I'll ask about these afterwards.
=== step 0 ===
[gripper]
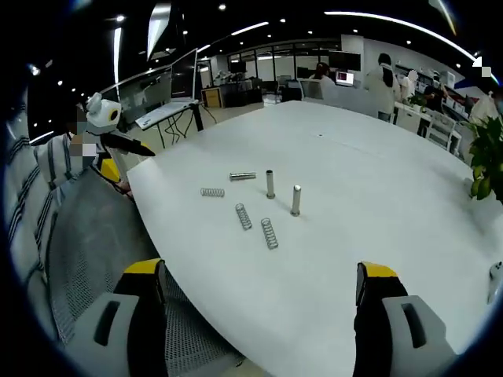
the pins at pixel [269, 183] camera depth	30 centimetres
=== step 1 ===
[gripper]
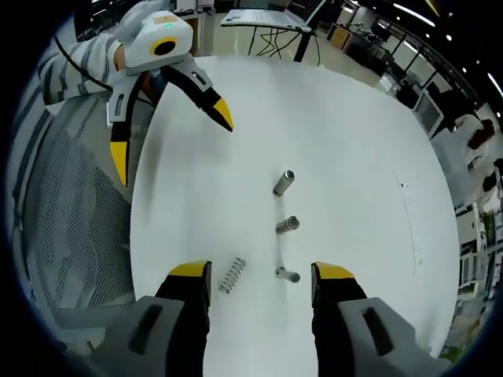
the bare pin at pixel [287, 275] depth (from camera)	17 centimetres
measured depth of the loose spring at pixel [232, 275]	20 centimetres
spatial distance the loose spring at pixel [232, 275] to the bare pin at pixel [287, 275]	8 centimetres
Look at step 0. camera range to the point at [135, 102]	384 centimetres
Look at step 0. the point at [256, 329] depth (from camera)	15 centimetres
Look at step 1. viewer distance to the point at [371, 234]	25 centimetres
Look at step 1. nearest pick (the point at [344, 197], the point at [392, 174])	the point at [344, 197]
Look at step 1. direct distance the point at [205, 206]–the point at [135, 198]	12 centimetres
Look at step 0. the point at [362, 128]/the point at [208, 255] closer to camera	the point at [208, 255]
